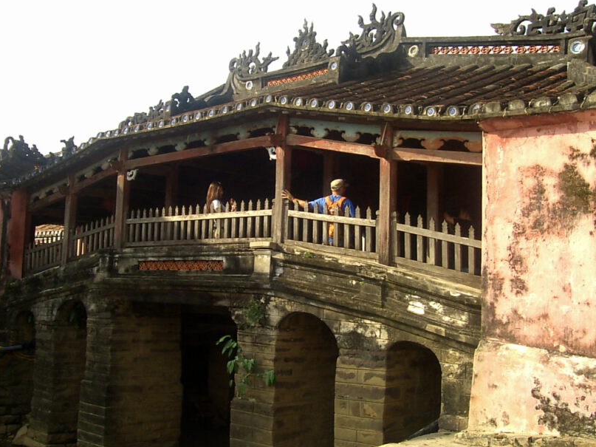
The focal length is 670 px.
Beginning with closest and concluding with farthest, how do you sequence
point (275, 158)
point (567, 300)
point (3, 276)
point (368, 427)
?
point (567, 300) < point (368, 427) < point (275, 158) < point (3, 276)

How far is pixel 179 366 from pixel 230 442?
10.8 feet

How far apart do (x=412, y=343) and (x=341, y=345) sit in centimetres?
89

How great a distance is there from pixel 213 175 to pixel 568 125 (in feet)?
29.4

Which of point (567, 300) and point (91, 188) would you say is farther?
point (91, 188)

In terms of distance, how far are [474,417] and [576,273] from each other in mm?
1785

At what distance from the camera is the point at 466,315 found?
7.39 m

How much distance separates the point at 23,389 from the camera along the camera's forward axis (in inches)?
583

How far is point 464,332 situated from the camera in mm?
7365

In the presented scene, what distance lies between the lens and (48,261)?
1451 centimetres

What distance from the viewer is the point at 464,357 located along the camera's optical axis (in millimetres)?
7365

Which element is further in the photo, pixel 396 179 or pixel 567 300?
pixel 396 179

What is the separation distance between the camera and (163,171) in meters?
12.4

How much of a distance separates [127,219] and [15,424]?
237 inches

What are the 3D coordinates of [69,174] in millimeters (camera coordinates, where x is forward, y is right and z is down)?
(13928, -4766, -1015)

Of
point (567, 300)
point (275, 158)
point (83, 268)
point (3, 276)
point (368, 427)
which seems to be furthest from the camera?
point (3, 276)

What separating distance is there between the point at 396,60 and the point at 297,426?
6.21 meters

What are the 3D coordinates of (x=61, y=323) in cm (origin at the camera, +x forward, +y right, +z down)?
(1344, -477, 201)

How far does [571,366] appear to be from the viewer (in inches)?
252

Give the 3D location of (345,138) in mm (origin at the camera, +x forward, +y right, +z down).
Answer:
(9069, 632, -1138)

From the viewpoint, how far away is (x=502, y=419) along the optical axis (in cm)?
674

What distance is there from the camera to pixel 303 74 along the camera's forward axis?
12.2m

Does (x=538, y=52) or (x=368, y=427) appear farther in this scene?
(x=538, y=52)
